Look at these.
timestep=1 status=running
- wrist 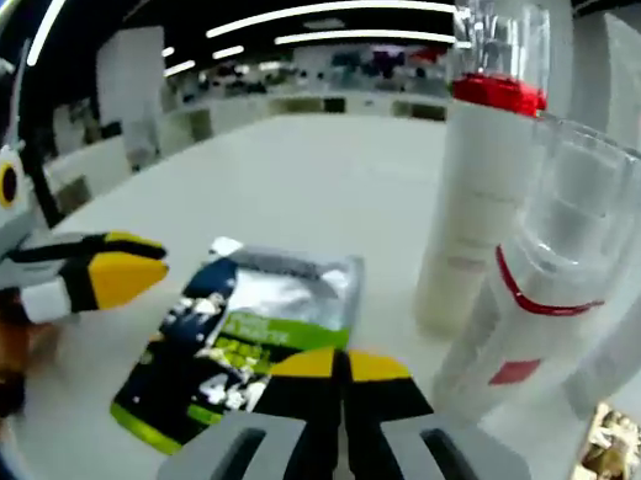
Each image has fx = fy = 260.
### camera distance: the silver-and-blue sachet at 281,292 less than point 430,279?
no

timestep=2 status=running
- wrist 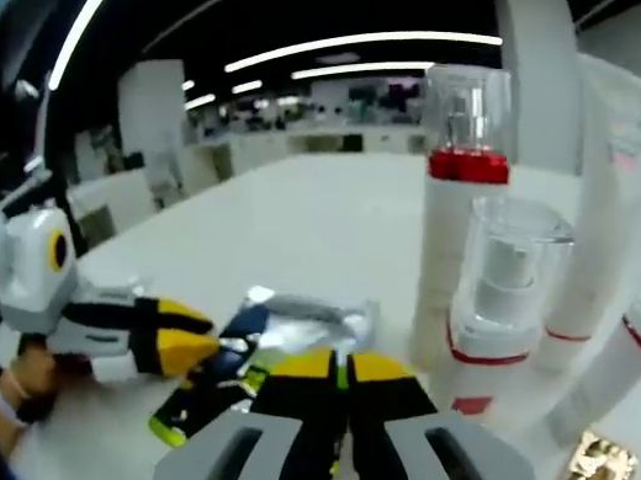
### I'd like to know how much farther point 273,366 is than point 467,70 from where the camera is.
8.3cm

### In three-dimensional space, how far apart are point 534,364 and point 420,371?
8.5cm

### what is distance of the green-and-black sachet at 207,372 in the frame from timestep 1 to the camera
11.4cm

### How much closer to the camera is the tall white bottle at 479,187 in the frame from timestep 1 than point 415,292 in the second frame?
13.1cm

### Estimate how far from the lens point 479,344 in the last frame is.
5.8cm

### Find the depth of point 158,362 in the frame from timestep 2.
13.2cm

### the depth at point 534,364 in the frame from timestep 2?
11.7cm

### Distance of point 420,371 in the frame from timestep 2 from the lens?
14.0cm

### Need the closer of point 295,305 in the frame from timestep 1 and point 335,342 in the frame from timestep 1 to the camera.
point 335,342 in the frame from timestep 1

